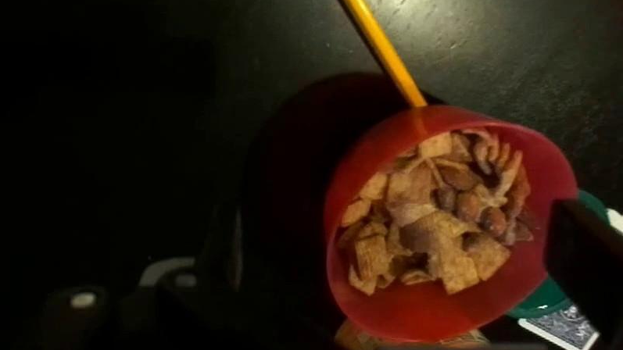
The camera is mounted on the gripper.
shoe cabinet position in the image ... Not in view
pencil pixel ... 372,30
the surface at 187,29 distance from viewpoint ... 23.3 cm
